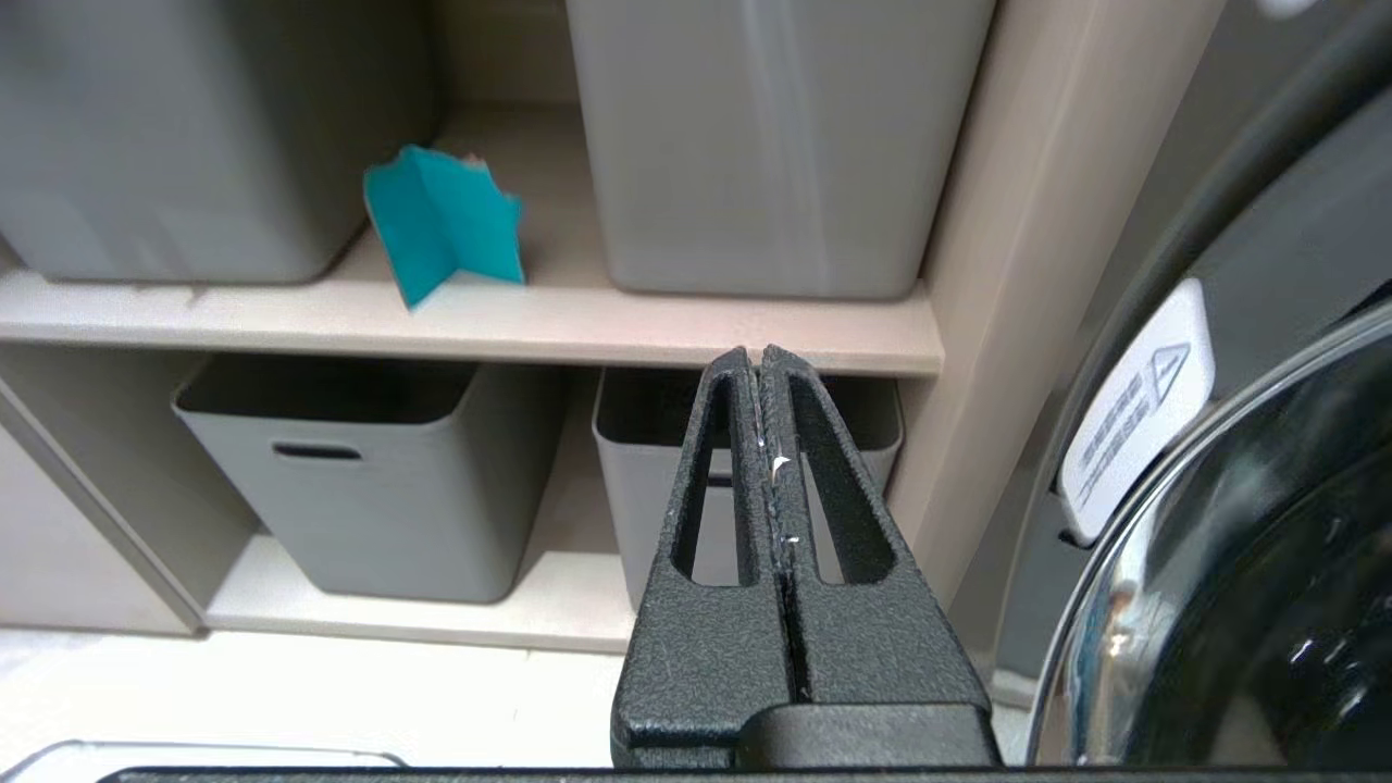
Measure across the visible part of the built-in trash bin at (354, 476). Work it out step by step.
True span ≈ 32.2 cm
Opposite edges: (224, 471), (544, 485)
Span in pixels = √((544 - 224)² + (485 - 471)²) = 320 px
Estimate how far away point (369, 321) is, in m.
0.519
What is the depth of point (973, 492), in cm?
48.8
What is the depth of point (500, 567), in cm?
76.2
